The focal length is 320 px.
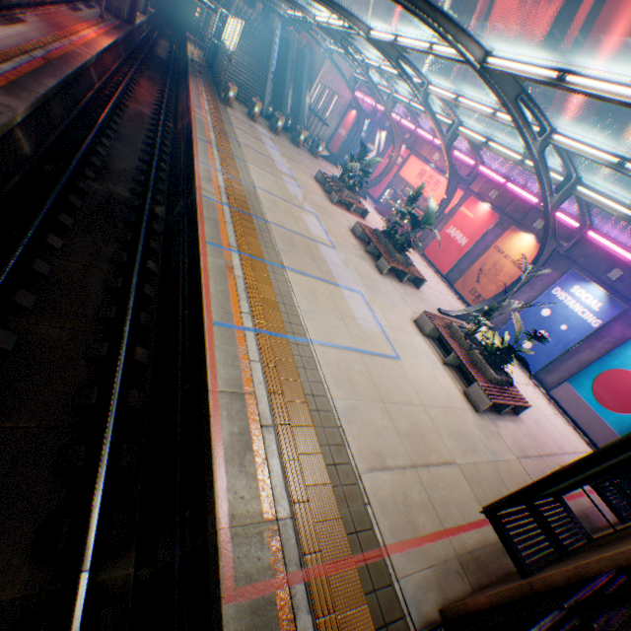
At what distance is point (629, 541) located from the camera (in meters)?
3.52

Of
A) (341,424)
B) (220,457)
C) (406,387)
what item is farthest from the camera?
(406,387)

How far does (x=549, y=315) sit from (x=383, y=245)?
8234 millimetres

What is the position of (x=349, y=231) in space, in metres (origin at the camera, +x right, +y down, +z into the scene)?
(1.78, -4.41, 16.52)

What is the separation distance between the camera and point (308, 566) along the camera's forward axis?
404 centimetres

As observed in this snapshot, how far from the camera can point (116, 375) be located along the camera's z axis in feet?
17.8

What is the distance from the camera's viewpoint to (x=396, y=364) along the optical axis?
355 inches

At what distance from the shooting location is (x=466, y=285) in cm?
1809

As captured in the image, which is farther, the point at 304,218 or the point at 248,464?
the point at 304,218

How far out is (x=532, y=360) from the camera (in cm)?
1462

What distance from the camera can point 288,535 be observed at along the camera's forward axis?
4195 millimetres

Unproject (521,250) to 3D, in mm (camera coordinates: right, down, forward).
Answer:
(10456, -3285, 16047)

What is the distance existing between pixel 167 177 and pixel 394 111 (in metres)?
22.7

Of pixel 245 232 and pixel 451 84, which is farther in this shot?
pixel 451 84

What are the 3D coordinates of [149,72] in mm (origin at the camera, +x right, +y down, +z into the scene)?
(-12374, -18102, 23500)

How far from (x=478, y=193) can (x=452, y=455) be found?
16885 mm

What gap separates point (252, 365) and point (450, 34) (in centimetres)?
850

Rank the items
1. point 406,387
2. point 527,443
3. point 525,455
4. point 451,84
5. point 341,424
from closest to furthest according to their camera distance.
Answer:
point 341,424
point 406,387
point 525,455
point 527,443
point 451,84

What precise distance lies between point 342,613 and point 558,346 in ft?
48.0

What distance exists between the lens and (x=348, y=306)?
396 inches

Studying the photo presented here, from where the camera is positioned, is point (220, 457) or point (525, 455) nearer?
point (220, 457)

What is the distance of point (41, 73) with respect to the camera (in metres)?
10.5

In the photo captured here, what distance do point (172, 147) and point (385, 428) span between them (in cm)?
1652
